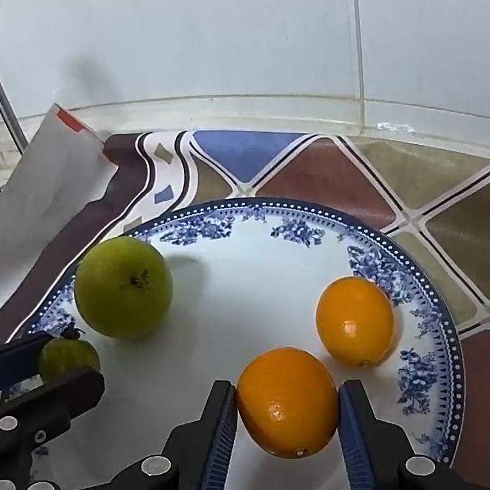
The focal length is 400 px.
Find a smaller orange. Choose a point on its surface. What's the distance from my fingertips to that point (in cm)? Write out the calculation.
Where the fingertips would meet: at (289, 393), depth ≈ 12.9 cm
Smaller orange: at (355, 322), depth ≈ 15.1 cm
Ahead = object depth − fingertip depth = 15.1 − 12.9 = 2.2 cm
Right of the fingertips ≈ 2.5 cm
Down from the fingertips ≈ -2.2 cm
Total distance = √(ahead² + right² + down²) = √(2.2² + 2.5² + (-2.2)²) = 4.0 cm
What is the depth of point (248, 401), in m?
0.109
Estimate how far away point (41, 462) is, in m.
0.137
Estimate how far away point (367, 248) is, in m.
0.196
